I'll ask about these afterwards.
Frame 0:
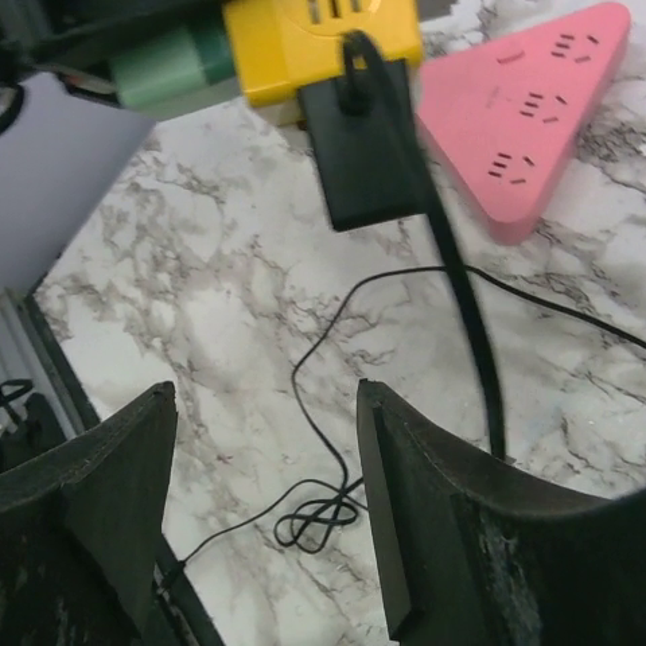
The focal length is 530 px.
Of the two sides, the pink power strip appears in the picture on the right.
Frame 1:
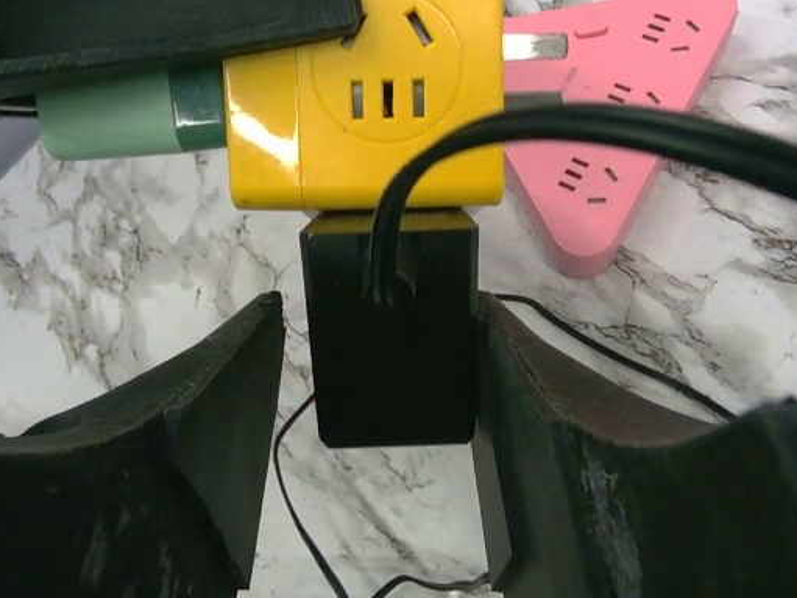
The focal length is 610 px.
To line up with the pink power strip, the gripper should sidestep right.
